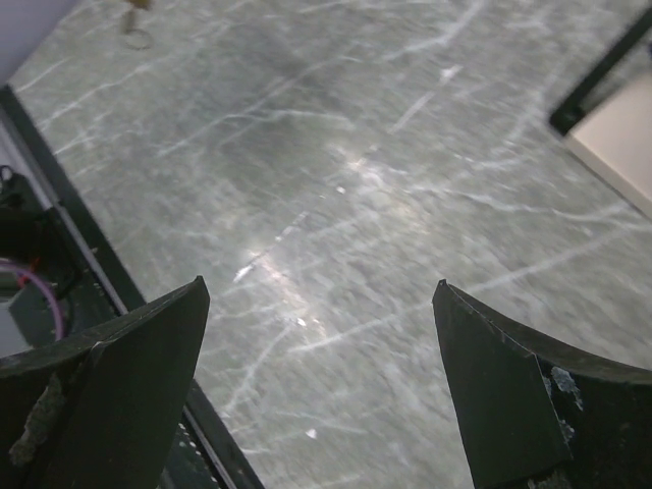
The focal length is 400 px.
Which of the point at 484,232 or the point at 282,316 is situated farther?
the point at 282,316

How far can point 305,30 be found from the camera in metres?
0.465

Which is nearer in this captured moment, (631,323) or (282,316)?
(631,323)

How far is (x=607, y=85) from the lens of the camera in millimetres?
360

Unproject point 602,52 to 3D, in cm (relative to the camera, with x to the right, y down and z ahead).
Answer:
(25.0, -17.6, 36.7)

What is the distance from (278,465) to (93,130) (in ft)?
1.577

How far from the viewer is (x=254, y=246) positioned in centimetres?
43.8

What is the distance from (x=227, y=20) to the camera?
501 mm

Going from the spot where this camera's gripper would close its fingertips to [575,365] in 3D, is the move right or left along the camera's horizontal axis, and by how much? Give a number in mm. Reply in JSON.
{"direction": "right", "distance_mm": 50}

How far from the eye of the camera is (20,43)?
60.4cm

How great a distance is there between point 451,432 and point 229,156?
1.208 ft

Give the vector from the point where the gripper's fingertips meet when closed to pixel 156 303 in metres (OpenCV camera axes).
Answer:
(-0.048, 0.000, -0.030)

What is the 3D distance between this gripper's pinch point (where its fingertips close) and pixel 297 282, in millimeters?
270

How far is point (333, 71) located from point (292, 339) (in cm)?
29.4

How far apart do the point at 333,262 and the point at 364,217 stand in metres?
0.055

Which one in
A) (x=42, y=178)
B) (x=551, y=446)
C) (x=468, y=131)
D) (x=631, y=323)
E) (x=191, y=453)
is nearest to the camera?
(x=551, y=446)

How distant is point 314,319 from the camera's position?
0.405 metres

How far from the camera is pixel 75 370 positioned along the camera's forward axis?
0.076m

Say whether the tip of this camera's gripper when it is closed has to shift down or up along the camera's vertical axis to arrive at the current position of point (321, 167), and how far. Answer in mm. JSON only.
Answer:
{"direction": "up", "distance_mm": 98}

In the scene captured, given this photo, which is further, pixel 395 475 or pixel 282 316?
pixel 282 316

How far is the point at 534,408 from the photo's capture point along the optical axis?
7.4 centimetres

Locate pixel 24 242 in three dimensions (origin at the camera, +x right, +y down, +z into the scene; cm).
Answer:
(-38.9, 0.1, 50.0)

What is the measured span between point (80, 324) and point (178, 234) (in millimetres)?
170

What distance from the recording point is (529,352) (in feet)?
0.267

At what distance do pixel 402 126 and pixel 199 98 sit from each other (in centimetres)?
25.8

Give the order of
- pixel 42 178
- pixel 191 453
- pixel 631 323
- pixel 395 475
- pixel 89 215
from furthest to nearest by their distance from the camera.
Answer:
pixel 42 178 > pixel 89 215 > pixel 191 453 > pixel 395 475 > pixel 631 323

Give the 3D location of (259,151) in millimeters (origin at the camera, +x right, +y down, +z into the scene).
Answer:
(-84, -103, 456)
